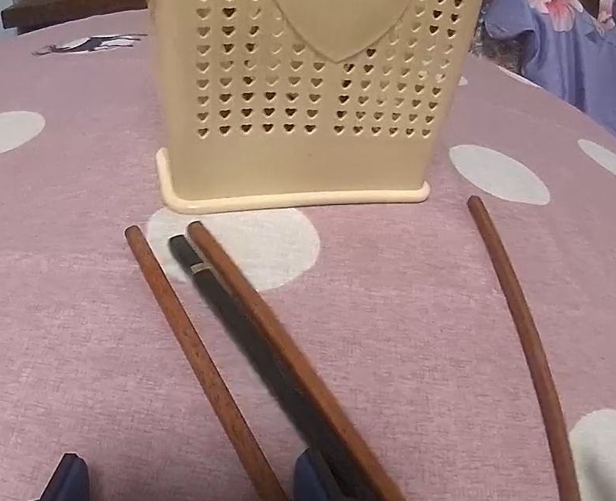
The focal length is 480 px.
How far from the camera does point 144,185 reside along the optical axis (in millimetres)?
219

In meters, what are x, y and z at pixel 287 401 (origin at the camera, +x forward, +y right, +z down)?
(0.136, -0.005, 0.044)

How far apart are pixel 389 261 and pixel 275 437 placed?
0.10 m

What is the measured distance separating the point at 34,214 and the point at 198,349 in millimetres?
112

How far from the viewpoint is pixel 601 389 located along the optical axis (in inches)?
6.56

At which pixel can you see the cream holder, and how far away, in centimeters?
(316, 47), 17.3 centimeters

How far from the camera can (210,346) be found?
0.494ft

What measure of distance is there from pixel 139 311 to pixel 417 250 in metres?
0.12

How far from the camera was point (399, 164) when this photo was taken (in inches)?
8.89

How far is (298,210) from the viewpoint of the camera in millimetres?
217

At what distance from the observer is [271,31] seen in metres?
0.16

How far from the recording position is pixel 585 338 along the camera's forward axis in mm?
188

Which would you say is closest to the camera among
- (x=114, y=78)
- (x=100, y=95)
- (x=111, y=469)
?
(x=111, y=469)

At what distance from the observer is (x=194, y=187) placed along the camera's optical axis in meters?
0.20

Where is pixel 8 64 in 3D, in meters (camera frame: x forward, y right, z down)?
(0.368, -0.265, -0.191)

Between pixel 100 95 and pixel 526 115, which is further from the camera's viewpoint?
pixel 526 115

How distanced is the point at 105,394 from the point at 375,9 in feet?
0.55

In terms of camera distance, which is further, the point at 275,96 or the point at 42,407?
the point at 275,96
